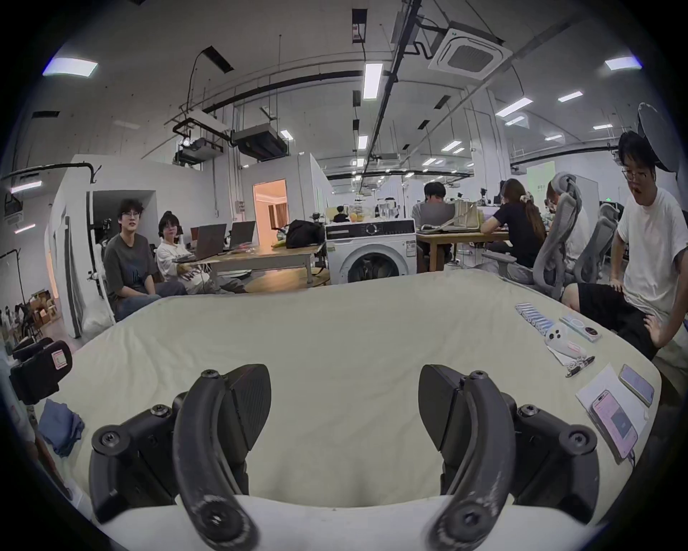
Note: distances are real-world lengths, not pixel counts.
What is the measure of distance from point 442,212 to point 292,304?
1383 mm

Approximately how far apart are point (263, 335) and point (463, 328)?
0.56 m

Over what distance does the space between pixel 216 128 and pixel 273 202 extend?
9.927ft

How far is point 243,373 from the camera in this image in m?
0.07

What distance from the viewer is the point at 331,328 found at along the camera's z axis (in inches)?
22.23

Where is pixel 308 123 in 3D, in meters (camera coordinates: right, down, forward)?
(-1.232, -5.268, 5.720)

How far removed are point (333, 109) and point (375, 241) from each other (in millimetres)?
6760

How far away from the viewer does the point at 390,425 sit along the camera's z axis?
0.25 m

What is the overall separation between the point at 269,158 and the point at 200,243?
5.60 metres

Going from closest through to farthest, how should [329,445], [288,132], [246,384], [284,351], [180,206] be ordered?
[246,384] < [329,445] < [284,351] < [180,206] < [288,132]

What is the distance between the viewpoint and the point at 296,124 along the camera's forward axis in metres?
5.59

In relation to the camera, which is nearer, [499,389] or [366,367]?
[499,389]

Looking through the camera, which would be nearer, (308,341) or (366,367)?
(366,367)

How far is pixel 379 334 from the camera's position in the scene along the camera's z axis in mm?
509

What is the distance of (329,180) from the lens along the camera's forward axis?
7.11m

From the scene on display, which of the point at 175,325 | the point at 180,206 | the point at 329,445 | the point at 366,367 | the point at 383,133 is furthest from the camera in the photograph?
the point at 383,133

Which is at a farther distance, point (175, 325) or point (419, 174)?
point (419, 174)

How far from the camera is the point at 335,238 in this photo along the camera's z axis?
1260 mm

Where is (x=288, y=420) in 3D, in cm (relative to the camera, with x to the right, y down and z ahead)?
(-9.0, 23.6, 27.1)

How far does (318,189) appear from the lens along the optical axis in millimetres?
6234

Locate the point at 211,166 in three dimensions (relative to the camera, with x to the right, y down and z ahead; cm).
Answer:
(-396.8, -327.5, 467.9)

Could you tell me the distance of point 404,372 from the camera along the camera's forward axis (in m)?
0.36

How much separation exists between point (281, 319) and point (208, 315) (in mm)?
346
